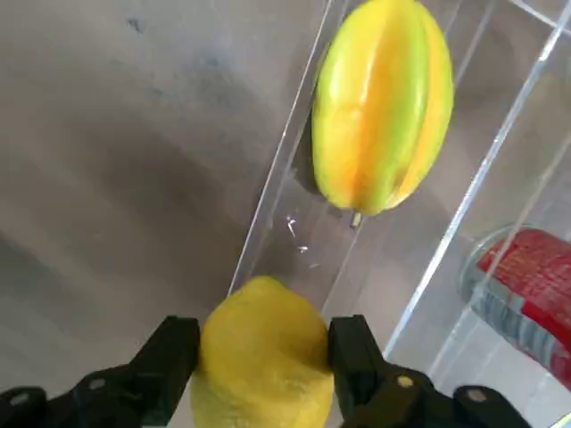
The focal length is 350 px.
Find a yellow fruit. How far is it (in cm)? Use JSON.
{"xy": [262, 374], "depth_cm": 12.2}
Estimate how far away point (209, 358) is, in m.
0.128
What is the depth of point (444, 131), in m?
0.173
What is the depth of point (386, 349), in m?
0.290
